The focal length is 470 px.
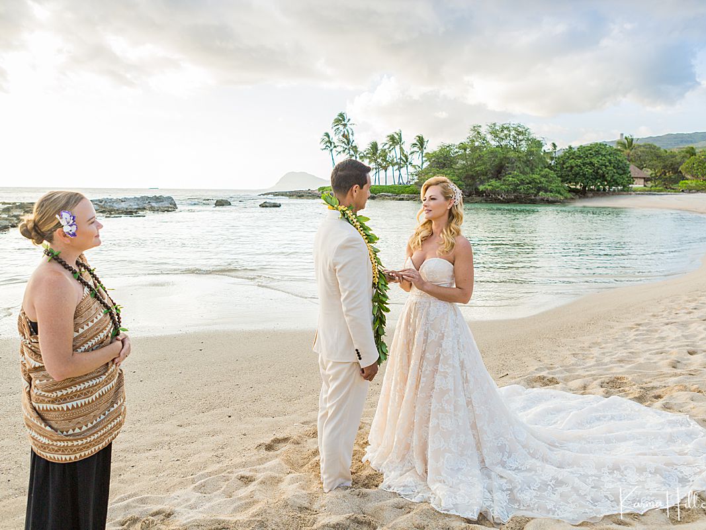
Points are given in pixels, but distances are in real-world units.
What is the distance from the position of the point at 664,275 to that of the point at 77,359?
51.7ft

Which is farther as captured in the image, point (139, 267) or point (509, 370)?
point (139, 267)

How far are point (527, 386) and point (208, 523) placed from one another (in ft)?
13.1

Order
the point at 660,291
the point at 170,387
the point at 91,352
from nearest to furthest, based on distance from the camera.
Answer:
the point at 91,352, the point at 170,387, the point at 660,291

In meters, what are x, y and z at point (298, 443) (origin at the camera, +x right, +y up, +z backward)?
(-0.49, -1.61, -4.26)

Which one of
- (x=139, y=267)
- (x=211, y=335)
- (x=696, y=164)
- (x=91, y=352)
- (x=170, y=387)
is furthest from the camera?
(x=696, y=164)

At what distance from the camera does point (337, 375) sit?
130 inches

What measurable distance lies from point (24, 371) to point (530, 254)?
18616 millimetres

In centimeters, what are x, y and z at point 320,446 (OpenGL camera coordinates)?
(-24, -133, -347)

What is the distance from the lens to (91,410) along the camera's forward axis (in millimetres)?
2430

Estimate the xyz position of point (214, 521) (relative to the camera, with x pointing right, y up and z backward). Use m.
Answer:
(-0.89, -1.65, -3.02)

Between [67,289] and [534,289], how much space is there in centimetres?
1182

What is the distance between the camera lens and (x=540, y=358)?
6838mm

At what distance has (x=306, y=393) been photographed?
565 centimetres

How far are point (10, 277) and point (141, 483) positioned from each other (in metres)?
11.8

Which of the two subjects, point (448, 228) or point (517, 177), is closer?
point (448, 228)

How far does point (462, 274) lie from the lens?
376 centimetres

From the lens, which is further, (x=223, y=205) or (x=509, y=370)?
(x=223, y=205)

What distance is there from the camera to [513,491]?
3.32m

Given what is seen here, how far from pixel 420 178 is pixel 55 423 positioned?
241 feet

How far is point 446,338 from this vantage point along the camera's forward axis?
3684mm

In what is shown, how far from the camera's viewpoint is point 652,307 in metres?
9.62

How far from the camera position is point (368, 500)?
3264mm
